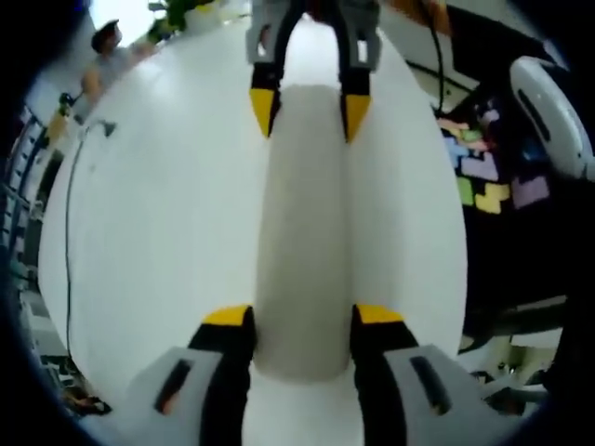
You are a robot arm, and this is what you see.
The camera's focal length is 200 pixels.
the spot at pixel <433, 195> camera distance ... 6.1 inches
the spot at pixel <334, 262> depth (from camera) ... 4.1 inches
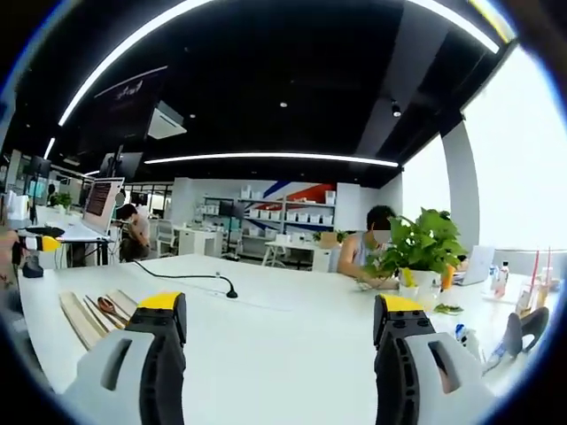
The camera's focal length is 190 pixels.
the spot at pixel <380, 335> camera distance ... 2.9 inches
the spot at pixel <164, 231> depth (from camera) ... 120.5 inches
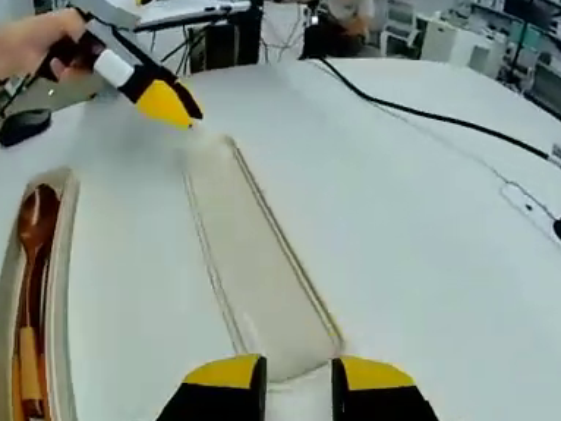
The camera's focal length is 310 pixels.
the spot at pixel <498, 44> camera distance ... 98.2 inches
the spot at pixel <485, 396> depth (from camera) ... 4.8 inches
